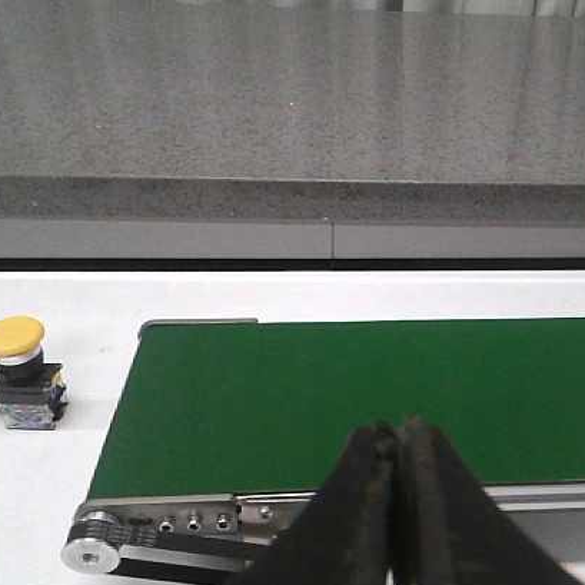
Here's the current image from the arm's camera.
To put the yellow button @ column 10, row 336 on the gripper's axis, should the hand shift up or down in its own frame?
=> down
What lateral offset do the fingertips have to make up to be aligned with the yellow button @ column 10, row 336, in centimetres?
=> left by 24.3
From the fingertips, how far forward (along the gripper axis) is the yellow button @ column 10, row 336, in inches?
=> 13.1
